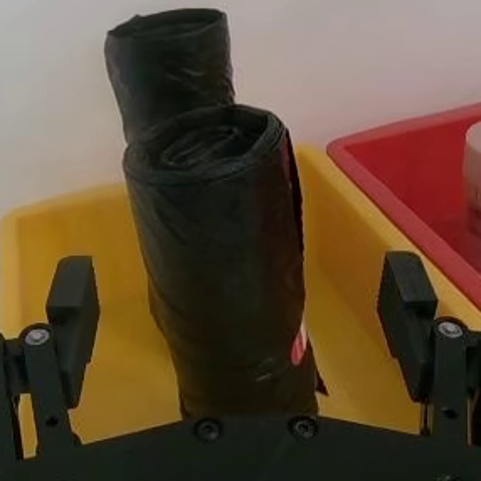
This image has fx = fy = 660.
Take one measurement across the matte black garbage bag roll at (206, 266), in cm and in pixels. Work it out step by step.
Real size ≈ 4.5 cm
Edges: (149, 275), (302, 253)
Size in pixels = √((302 − 149)² + (275 − 253)²) = 155 px
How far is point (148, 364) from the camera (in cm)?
35.0
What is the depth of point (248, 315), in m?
0.188
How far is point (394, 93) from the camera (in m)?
0.434
